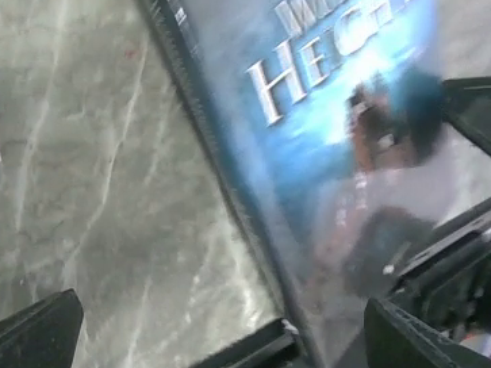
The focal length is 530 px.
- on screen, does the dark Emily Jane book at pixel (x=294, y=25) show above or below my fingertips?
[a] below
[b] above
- [b]
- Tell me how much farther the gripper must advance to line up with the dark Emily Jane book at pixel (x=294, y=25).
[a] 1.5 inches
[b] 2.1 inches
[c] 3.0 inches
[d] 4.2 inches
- [d]
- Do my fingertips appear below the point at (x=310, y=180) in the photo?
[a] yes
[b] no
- [a]
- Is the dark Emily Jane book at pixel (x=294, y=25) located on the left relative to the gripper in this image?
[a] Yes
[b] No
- [b]
